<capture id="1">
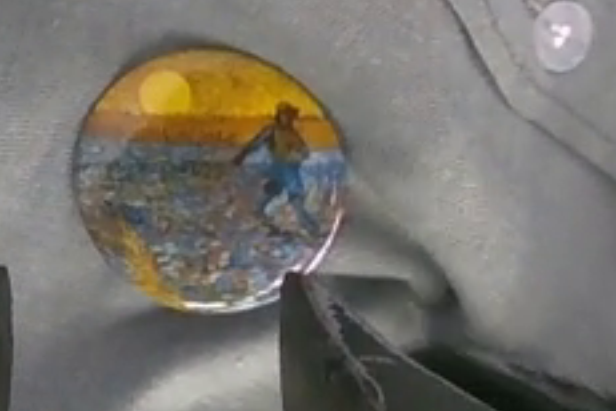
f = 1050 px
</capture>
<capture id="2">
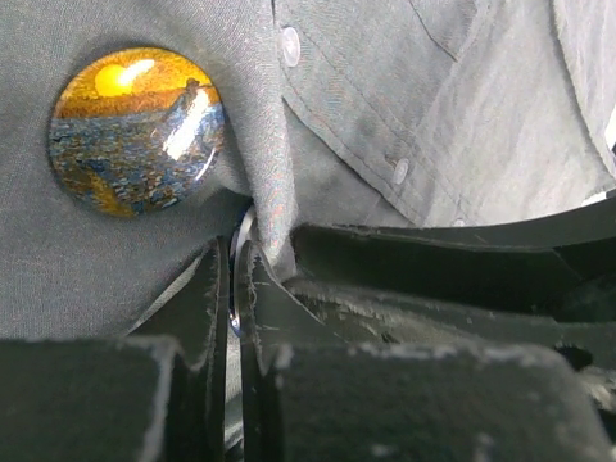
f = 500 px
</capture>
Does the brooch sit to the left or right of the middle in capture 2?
left
